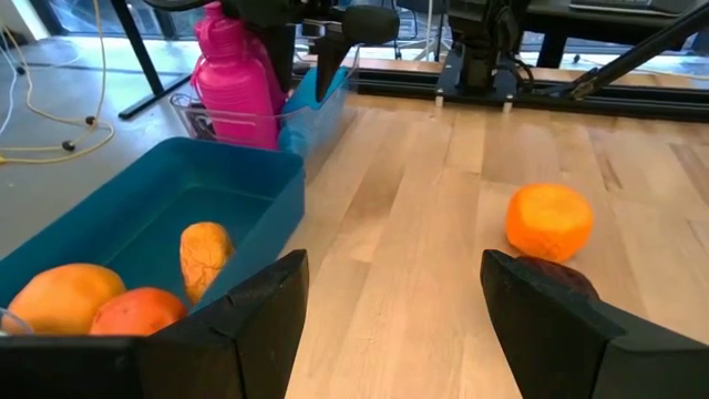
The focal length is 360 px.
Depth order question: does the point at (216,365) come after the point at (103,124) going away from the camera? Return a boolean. false
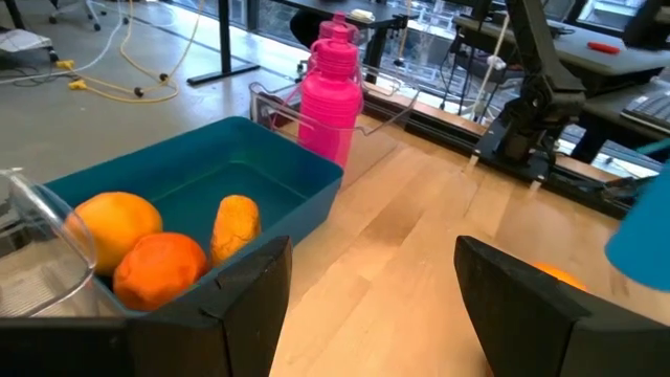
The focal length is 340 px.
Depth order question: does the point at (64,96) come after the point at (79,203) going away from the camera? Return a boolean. true
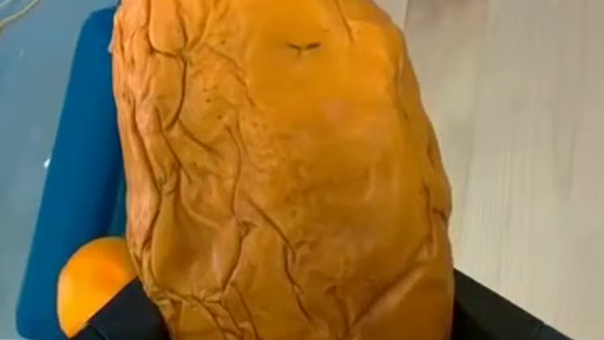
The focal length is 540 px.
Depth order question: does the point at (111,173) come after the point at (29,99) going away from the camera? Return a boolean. false
